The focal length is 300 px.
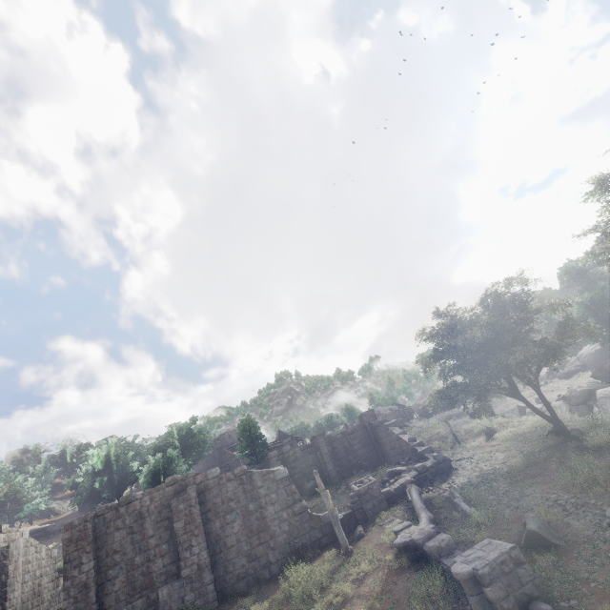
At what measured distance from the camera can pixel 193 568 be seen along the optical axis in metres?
14.6

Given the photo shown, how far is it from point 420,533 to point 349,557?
381 cm

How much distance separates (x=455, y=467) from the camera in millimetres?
18188

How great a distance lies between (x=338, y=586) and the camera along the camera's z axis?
1166 centimetres

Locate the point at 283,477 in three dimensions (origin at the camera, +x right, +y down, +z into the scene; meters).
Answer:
(-1.20, 9.66, 17.12)

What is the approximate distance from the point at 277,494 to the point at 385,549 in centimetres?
628

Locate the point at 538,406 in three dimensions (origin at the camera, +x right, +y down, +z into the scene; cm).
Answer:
(3708, 1615, 4853)

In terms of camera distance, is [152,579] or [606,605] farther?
[152,579]

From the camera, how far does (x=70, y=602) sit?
13727mm

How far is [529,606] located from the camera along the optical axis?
7.17 m

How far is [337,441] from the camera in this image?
2702 centimetres

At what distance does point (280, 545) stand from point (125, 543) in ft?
25.3

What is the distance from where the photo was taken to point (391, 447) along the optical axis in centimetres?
2388

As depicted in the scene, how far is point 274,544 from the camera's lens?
15602mm

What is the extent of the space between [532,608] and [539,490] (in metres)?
6.82

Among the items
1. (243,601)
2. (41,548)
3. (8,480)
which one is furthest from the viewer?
(8,480)

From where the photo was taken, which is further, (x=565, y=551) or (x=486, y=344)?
(x=486, y=344)

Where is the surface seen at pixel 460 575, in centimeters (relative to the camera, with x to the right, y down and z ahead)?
(397, 688, 776)

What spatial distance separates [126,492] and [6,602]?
76578 millimetres

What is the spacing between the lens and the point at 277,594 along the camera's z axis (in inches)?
511

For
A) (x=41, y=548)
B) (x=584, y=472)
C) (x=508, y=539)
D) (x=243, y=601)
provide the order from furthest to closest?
(x=41, y=548), (x=243, y=601), (x=584, y=472), (x=508, y=539)

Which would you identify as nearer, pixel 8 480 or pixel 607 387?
pixel 607 387

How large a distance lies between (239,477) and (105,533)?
6.86 meters
